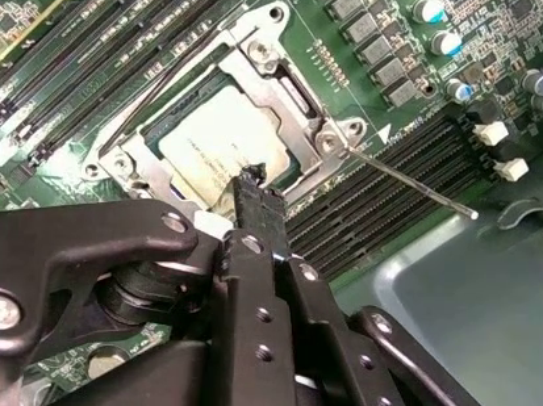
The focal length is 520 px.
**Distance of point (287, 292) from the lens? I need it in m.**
The depth of point (287, 292) is 0.121 metres.

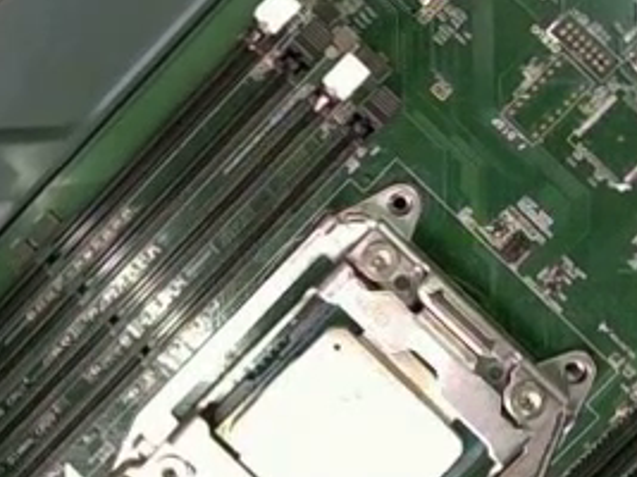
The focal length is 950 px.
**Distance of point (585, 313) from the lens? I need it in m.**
The depth of point (585, 313) is 0.222 metres.

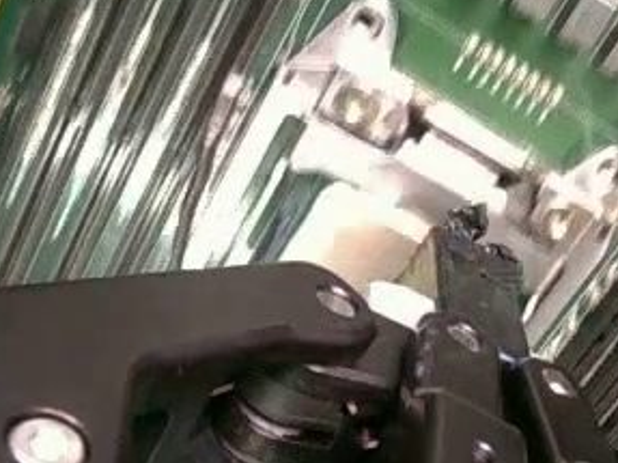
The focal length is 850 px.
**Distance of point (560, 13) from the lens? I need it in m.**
The depth of point (560, 13) is 0.155 metres.

